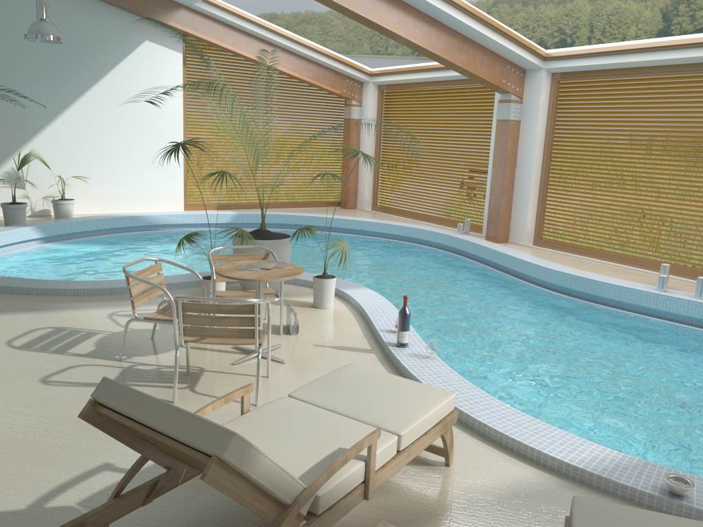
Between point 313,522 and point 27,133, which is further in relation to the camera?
point 27,133

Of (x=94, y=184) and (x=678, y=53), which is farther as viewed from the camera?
(x=94, y=184)

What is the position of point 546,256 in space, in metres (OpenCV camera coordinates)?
(3.20, -0.11, 9.98)

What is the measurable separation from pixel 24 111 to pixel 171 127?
2717 millimetres

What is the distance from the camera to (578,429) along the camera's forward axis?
4.49 meters

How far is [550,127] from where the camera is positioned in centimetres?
1055

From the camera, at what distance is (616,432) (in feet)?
14.7

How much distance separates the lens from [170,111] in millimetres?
12578

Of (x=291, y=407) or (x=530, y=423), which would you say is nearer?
(x=291, y=407)

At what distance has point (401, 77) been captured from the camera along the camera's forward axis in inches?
529

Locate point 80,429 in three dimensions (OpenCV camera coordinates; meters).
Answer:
(-1.61, 0.99, 3.61)

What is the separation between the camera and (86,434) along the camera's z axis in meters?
3.57

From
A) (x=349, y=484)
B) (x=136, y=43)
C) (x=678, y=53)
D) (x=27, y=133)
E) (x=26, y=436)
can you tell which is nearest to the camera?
(x=349, y=484)

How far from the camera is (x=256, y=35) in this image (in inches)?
506

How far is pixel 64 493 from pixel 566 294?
23.5 ft

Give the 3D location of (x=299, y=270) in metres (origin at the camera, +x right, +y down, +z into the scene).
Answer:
(-0.41, 0.05, 4.84)

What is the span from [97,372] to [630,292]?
6326 millimetres

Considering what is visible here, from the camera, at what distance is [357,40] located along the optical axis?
63.3 feet

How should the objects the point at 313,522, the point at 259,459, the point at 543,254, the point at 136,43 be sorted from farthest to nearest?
the point at 136,43 → the point at 543,254 → the point at 313,522 → the point at 259,459

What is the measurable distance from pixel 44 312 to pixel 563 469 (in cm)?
480

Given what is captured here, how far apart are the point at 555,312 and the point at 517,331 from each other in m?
1.12

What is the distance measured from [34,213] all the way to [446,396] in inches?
420

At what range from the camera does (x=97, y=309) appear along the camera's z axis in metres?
5.96
